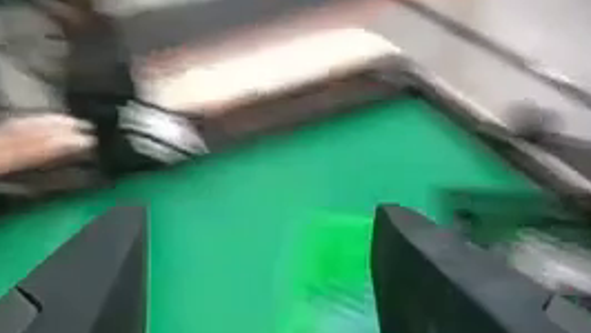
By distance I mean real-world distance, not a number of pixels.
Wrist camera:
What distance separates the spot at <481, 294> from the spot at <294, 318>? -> About 20.4 inches.
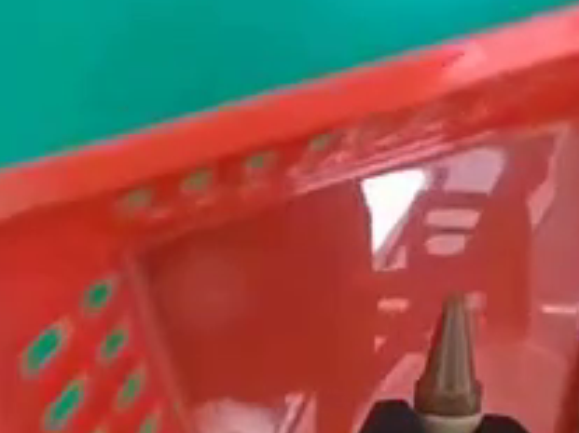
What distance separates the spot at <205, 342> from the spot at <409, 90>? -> About 3.0 inches.
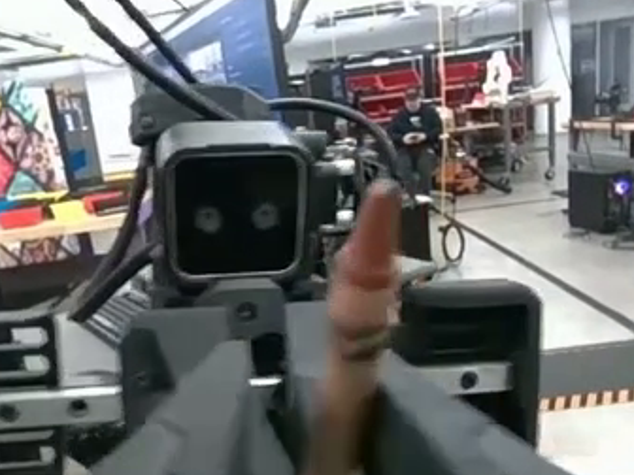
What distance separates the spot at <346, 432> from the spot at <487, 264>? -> About 172.1 inches.
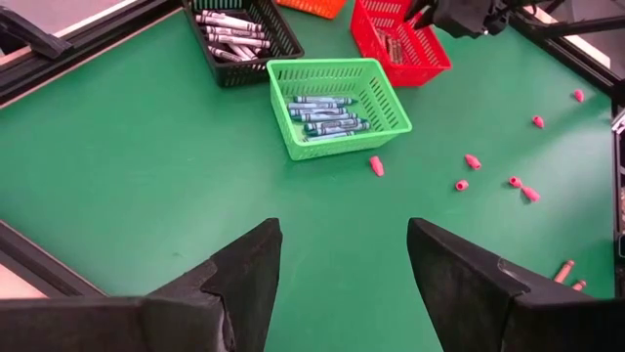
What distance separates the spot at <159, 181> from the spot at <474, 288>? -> About 12.4 inches.
